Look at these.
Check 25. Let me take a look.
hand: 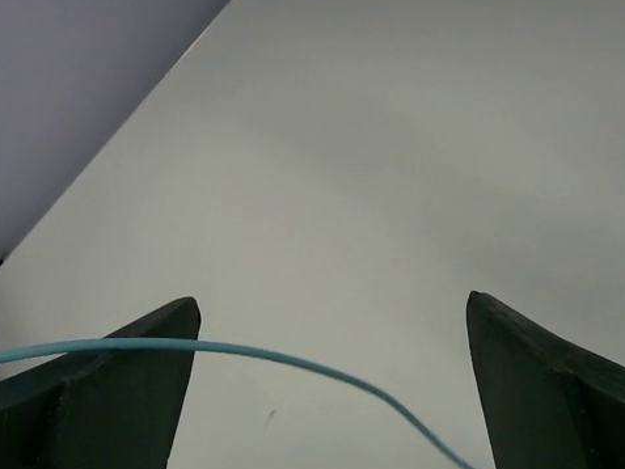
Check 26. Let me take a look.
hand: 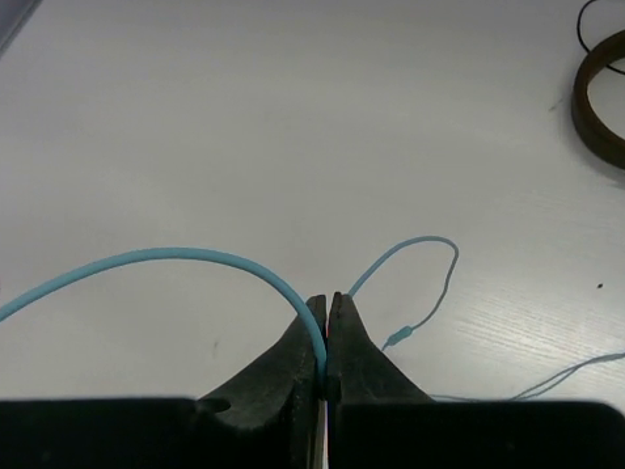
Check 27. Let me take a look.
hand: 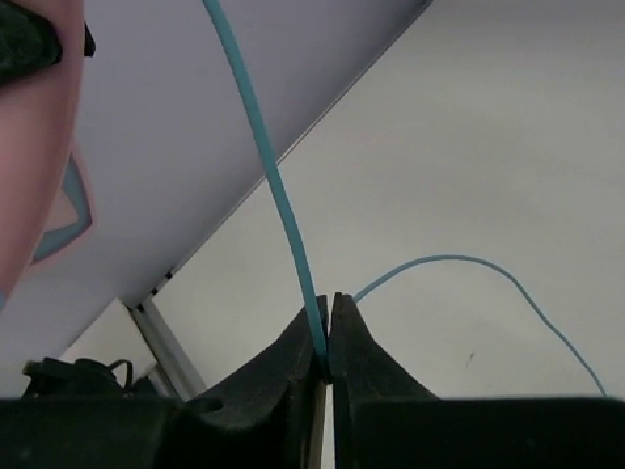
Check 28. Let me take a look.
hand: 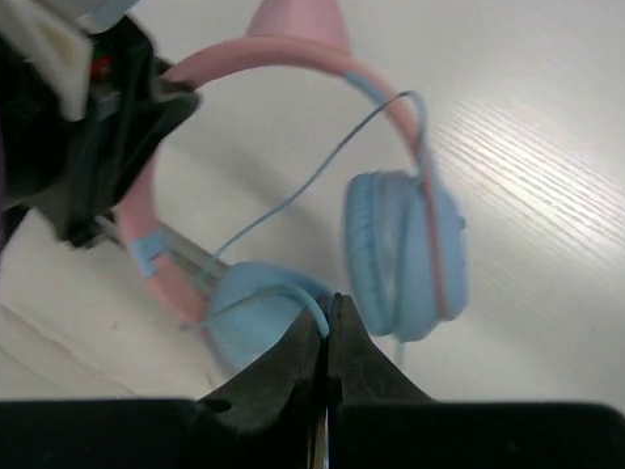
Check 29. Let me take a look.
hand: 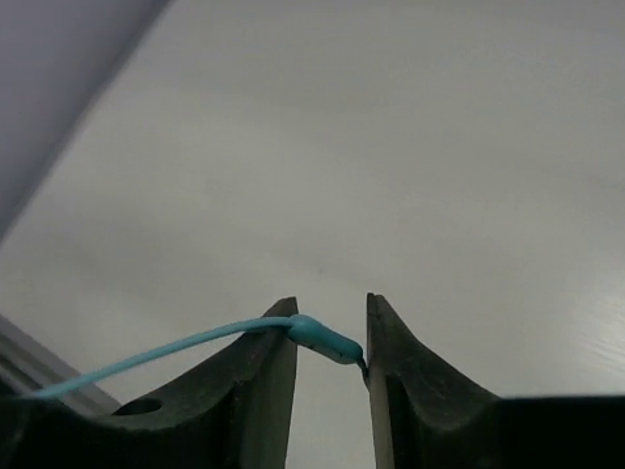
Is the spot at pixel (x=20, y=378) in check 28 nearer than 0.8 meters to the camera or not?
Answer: Yes
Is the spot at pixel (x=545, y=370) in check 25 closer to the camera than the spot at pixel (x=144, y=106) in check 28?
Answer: Yes
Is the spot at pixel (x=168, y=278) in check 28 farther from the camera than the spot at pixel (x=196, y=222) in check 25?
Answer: No
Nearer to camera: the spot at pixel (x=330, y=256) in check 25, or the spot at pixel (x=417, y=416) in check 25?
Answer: spot at pixel (x=417, y=416) in check 25
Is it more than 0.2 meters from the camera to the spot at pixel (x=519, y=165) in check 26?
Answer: Yes
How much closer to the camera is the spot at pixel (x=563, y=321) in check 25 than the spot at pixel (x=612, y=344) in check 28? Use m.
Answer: 0.114
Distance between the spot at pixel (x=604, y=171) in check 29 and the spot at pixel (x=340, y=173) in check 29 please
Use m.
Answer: 0.230
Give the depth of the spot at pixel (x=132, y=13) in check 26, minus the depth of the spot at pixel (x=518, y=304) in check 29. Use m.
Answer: 0.260
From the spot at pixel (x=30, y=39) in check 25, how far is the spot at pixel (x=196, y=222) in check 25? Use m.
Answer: 0.323
